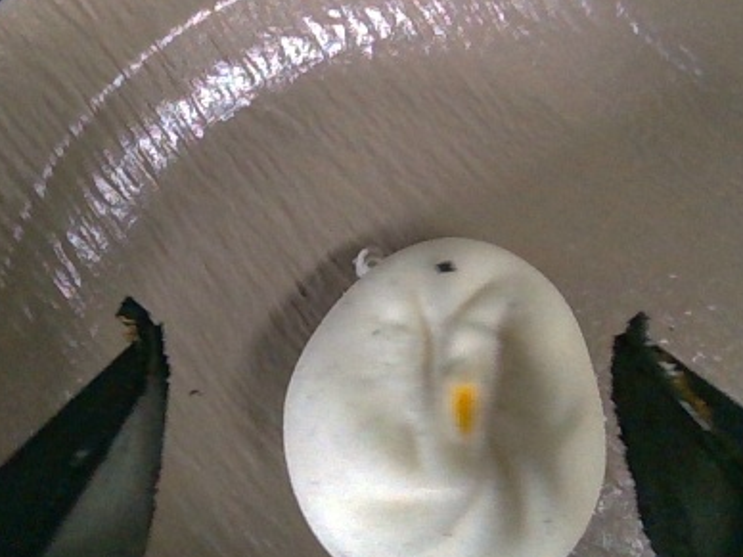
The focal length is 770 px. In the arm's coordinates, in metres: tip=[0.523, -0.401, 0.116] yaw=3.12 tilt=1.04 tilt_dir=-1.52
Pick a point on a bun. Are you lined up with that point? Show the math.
Bun: at (447, 423)
Where the gripper would land, going straight down: (383, 404)
Gap right in the image: about 0.009 m
Gap up in the image: about -0.004 m
Image right, in the arm's axes = (cos(yaw), sin(yaw)) = (cos(3.12), sin(3.12)) = (-1.000, 0.022)
Image up, in the arm's axes = (-sin(yaw), cos(yaw)) = (-0.022, -1.000)
Move = gap right * image right + gap up * image up = 0.009 * (-1.000, 0.022) + (-0.004) * (-0.022, -1.000) = (-0.009, 0.004) m
New position = tip + move = (0.523, -0.401) + (-0.009, 0.004) = (0.514, -0.397) m
Distance to move = sqrt((-0.009)^2 + 0.004^2) = 0.010 m
Lined up (within 0.02 m)? 0.010 < 0.02, so yes
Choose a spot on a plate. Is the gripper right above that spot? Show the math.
Plate: at (468, 54)
Where the gripper would land, going straight down: (383, 404)
Gap right in the image: about 0.020 m
Gap up in the image: about 0.078 m
Image right, in the arm's axes = (cos(yaw), sin(yaw)) = (cos(3.12), sin(3.12)) = (-1.000, 0.022)
Image up, in the arm's axes = (-sin(yaw), cos(yaw)) = (-0.022, -1.000)
Move = gap right * image right + gap up * image up = 0.020 * (-1.000, 0.022) + 0.078 * (-0.022, -1.000) = (-0.022, -0.078) m
New position = tip + move = (0.523, -0.401) + (-0.022, -0.078) = (0.501, -0.479) m
Distance to move = sqrt((-0.022)^2 + (-0.078)^2) = 0.081 m
Lined up (within 0.02 m)? 0.081 >= 0.02, so no
